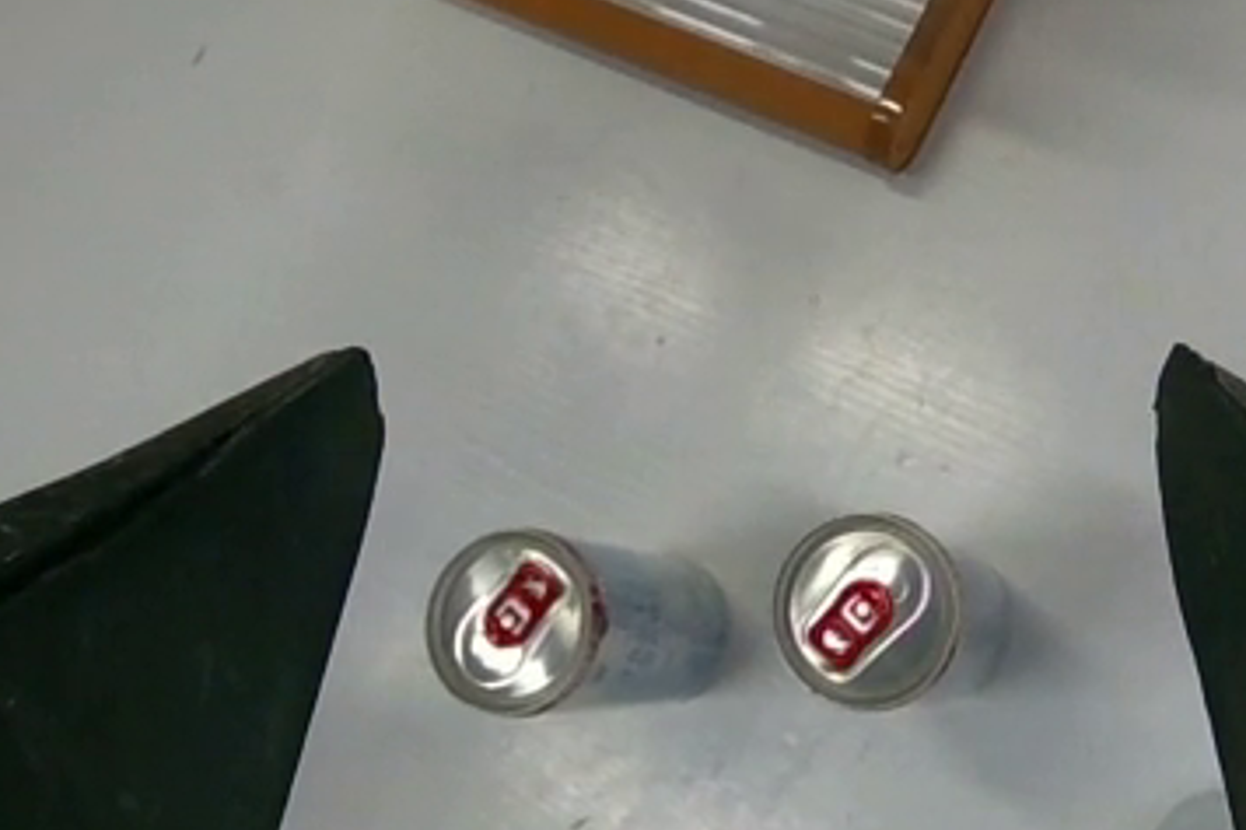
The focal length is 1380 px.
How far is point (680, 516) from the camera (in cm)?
52.3
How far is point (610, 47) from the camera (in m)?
0.570
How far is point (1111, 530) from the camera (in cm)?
48.4
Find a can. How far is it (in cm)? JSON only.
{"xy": [544, 625], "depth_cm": 38.8}
